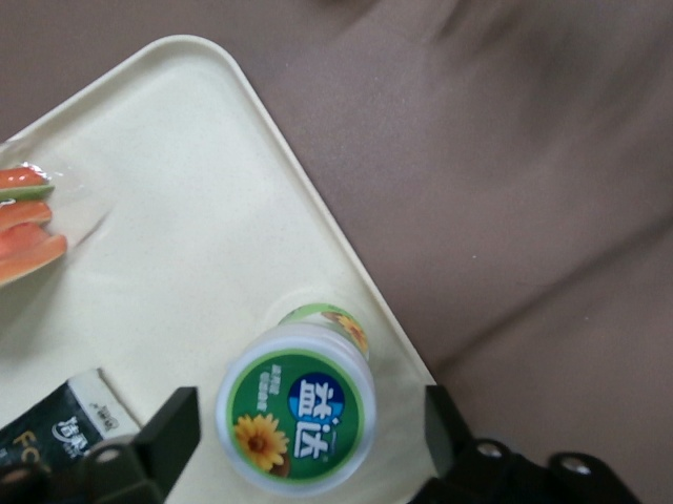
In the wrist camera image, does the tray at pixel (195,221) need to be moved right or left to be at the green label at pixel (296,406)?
Right.
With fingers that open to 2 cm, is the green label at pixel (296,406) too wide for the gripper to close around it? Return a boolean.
True
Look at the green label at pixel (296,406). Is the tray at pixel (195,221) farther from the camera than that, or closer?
Farther.
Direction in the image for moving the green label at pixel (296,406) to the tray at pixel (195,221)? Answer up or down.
Up.
